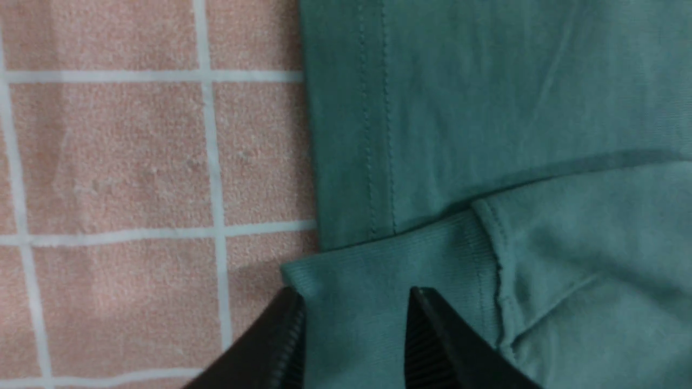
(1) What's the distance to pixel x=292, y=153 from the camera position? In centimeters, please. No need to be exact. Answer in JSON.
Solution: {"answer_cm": 13}
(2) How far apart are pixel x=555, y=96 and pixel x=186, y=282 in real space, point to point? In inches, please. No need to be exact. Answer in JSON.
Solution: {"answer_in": 4}
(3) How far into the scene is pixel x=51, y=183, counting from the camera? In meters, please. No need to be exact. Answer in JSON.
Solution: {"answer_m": 0.12}
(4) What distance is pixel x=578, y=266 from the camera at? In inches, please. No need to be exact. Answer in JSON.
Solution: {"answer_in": 6}
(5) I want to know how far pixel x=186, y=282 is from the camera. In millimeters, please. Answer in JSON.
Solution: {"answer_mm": 129}
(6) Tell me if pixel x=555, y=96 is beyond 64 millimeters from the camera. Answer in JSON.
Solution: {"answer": true}
